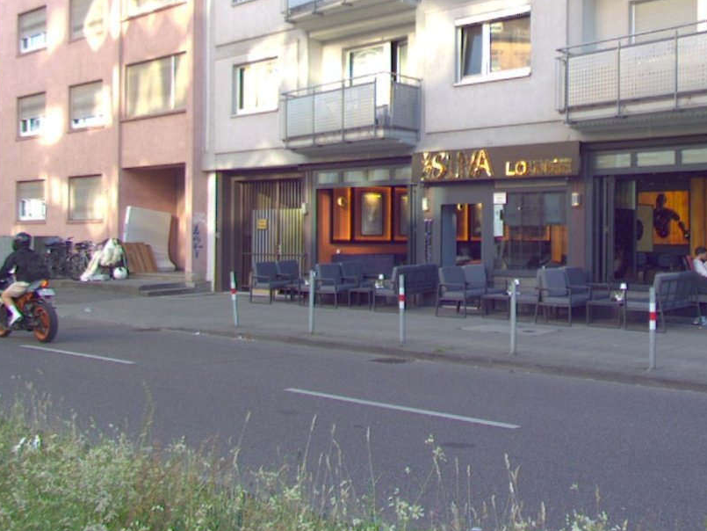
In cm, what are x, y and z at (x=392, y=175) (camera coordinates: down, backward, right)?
(-190, -1893, 87)

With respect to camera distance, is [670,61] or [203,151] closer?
[670,61]

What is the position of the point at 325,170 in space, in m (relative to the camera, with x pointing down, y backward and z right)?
(-2.15, -20.53, -0.63)

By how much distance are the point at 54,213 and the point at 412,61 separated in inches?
625

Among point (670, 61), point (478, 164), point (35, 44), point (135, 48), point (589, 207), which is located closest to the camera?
point (670, 61)

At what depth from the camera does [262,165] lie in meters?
21.8

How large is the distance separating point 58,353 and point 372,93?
7.88m

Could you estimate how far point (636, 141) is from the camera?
14640 millimetres

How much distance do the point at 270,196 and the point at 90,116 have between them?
25.4 feet

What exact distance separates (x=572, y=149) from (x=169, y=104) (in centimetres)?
1298

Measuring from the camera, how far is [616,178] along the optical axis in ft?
49.9

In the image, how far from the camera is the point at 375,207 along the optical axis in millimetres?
22236

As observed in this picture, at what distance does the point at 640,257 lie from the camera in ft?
51.9

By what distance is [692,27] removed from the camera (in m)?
14.4

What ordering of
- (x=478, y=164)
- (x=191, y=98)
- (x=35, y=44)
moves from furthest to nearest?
(x=35, y=44)
(x=191, y=98)
(x=478, y=164)

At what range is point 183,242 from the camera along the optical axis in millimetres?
27284

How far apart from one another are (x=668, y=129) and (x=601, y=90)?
1.30 m

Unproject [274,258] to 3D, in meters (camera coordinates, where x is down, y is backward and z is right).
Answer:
(-0.17, -22.80, -1.98)

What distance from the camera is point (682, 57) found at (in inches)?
506

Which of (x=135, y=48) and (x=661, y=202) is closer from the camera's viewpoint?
(x=661, y=202)

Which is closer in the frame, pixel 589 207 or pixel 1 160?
pixel 589 207

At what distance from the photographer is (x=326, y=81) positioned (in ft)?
68.5

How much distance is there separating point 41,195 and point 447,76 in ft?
60.0
